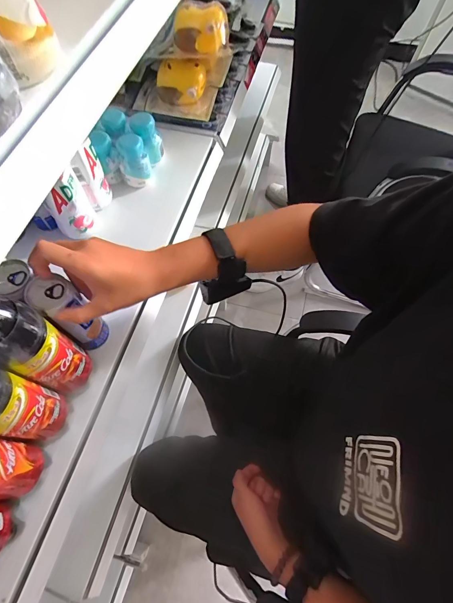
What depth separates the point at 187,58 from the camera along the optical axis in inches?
24.07

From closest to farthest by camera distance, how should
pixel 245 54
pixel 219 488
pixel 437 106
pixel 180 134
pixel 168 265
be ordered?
1. pixel 168 265
2. pixel 219 488
3. pixel 180 134
4. pixel 245 54
5. pixel 437 106

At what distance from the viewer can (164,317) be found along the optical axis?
76.2cm

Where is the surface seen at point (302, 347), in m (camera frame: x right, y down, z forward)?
(0.159, 0.100, 0.655)

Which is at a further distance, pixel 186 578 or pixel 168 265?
pixel 186 578

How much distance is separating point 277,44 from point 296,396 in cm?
245.4

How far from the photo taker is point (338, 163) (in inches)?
36.98

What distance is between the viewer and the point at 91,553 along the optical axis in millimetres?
595

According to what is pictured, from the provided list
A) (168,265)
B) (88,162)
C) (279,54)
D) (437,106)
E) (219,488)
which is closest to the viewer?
(168,265)

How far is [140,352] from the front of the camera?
2.477 ft

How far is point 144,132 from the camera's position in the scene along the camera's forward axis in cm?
59.0

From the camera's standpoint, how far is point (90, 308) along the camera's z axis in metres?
0.349

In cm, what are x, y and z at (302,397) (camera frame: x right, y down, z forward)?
(13.9, 18.0, 56.3)

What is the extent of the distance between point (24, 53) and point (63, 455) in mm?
416

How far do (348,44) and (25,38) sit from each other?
0.721m

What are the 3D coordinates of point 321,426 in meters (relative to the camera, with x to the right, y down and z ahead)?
(0.167, 0.223, 0.536)

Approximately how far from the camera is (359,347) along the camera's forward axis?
1.279 feet

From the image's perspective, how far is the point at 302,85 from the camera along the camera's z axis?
80.0 cm

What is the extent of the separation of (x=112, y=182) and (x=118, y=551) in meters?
0.927

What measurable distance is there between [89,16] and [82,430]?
66.5 cm

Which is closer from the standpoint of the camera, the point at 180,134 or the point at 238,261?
the point at 238,261

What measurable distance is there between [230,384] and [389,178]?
657 millimetres

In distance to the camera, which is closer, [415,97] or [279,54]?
[415,97]
